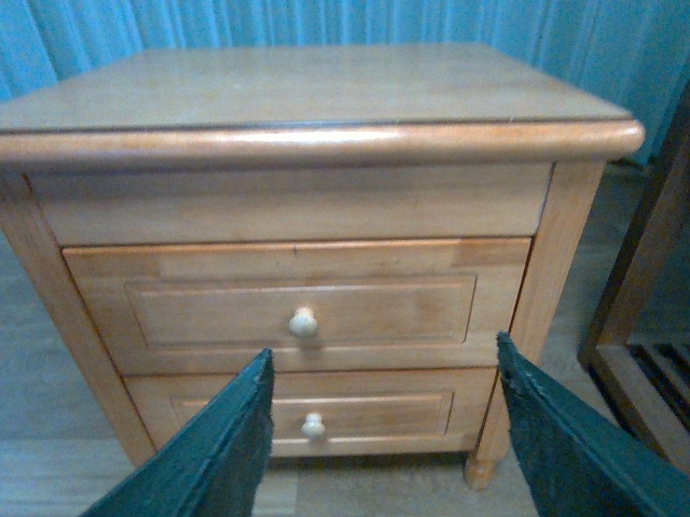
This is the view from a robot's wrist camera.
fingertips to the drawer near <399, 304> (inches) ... 10.7
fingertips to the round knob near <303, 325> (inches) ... 10.5
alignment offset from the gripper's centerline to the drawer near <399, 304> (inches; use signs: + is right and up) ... (1.5, -5.7)
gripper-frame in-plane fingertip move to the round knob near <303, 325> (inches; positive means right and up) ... (-1.7, -6.2)
